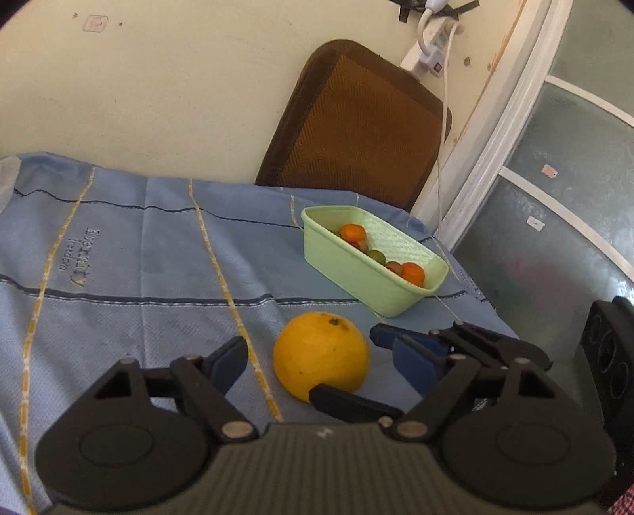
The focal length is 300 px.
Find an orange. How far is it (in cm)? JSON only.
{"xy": [321, 352], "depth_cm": 16.6}
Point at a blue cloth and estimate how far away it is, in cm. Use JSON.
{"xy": [138, 277], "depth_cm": 20.8}
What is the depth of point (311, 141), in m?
0.452
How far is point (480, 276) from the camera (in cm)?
62.2
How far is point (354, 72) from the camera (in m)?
0.387
